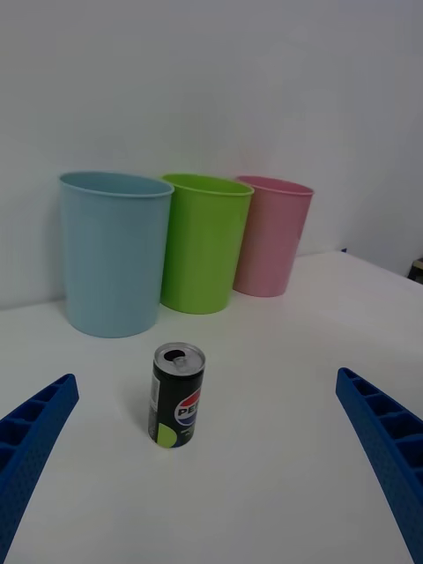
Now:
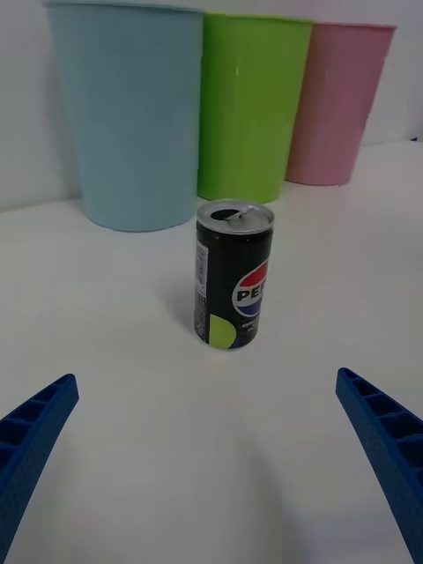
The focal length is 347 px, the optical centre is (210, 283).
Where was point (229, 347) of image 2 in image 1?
[171, 446]
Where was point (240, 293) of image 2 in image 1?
[180, 410]
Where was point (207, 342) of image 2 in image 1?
[156, 441]
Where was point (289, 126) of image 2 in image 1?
[234, 258]
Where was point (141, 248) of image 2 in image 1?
[111, 353]
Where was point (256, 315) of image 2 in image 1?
[191, 424]
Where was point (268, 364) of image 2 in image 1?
[198, 461]
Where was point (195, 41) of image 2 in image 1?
[165, 211]
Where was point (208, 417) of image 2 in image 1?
[151, 502]
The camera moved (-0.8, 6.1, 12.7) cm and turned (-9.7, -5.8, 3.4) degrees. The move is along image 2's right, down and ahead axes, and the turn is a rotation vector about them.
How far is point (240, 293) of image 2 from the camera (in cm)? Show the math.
Same point in image 1: (180, 410)
Lens distortion: small
Corrected for the turn = (180, 410) rotated by (9.7, 5.8, -3.4) degrees = (221, 347)
Disparity in y = 347 − 293 = 54 px
Pixels from centre = 347 − 283 = 64 px
Depth = (focal length × move down − pixels from centre × move ahead) / disparity = (347 × 6.1 − 64 × 12.7) / 54 = (2116.7 − 812.8) / 54 = 1303.9 / 54 = 24.1 cm
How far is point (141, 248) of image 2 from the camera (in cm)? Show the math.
Same point in image 1: (111, 353)
Lens distortion: small
Corrected for the turn = (111, 353) rotated by (9.7, 5.8, -3.4) degrees = (152, 297)
Disparity in y = 297 − 248 = 49 px
Pixels from centre = 297 − 283 = 14 px
Depth = (focal length × move down − pixels from centre × move ahead) / disparity = (347 × 6.1 − 14 × 12.7) / 49 = (2116.7 − 177.8) / 49 = 1938.9 / 49 = 39.6 cm
